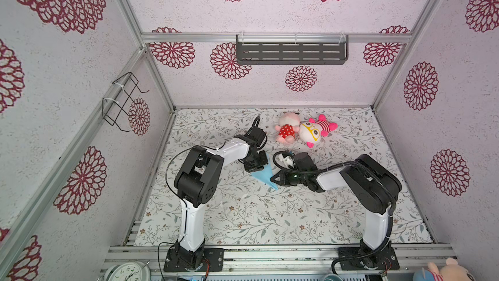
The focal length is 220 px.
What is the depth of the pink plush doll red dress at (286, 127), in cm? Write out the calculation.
Real span ≈ 17.5 cm
Opposite edges: (279, 142), (294, 112)
Span in pixels = √((294 - 279)² + (142 - 112)²) = 34 px
Depth = focal length · real span / span in pixels = 220 · 17.5 / 34 = 113.2 cm
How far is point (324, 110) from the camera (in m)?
1.232
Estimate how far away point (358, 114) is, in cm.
121.4
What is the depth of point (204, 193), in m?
0.525
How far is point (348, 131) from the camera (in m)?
1.130
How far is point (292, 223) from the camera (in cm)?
84.0
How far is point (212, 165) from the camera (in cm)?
54.1
